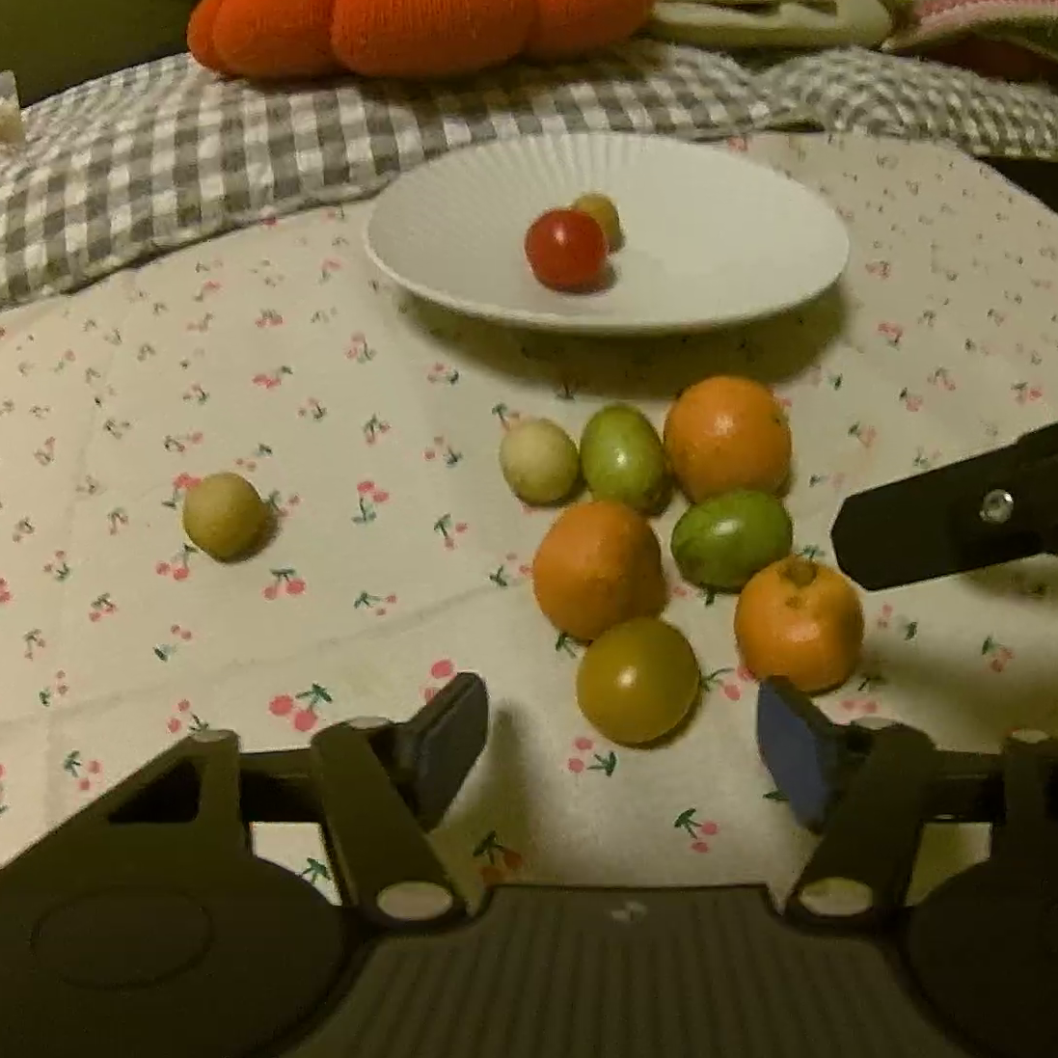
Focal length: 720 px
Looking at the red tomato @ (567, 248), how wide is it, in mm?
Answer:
35 millimetres.
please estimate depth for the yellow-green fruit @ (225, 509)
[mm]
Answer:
197 millimetres.
